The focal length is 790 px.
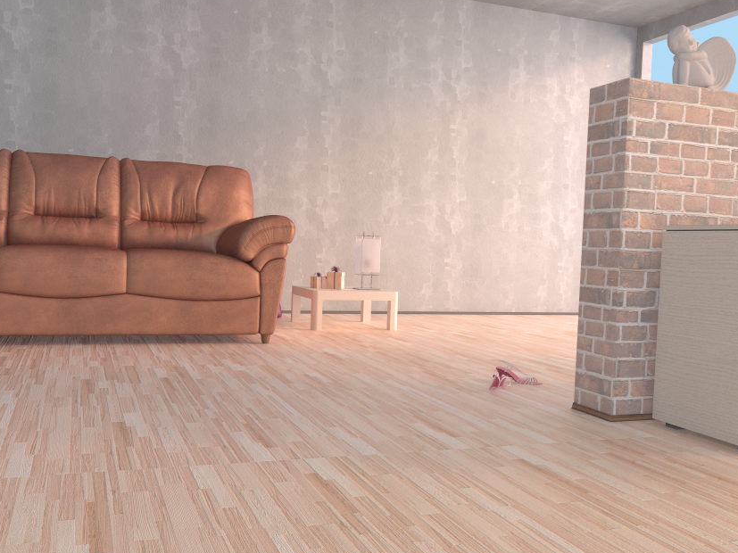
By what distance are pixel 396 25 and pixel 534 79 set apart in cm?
125

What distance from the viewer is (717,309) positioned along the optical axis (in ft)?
7.13

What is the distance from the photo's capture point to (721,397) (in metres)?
2.15

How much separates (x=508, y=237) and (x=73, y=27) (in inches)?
139

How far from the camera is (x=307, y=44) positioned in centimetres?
578

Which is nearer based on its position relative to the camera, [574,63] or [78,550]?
[78,550]

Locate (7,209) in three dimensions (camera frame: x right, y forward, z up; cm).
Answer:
(-190, 421, 35)

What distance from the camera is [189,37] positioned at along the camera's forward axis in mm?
5496

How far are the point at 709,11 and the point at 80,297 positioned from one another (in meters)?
5.00

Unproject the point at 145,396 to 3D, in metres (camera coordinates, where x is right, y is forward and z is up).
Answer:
(-0.72, 2.58, -0.39)

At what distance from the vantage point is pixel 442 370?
11.0 feet

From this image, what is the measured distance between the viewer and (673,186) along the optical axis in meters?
2.47

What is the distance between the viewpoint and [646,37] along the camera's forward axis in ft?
21.8

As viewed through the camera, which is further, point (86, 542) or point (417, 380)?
point (417, 380)

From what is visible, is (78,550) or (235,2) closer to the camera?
(78,550)

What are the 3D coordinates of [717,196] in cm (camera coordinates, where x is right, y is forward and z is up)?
(113, 253, 26)

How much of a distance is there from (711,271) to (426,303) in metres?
4.05

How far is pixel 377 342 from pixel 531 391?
142 centimetres

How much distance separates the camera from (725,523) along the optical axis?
1.53m

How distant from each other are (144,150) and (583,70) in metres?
3.62

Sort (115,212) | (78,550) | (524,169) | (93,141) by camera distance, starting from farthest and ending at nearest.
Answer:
1. (524,169)
2. (93,141)
3. (115,212)
4. (78,550)

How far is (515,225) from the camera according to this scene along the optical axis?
6.45m

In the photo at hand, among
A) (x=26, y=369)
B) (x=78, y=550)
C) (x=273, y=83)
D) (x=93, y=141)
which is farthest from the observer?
(x=273, y=83)
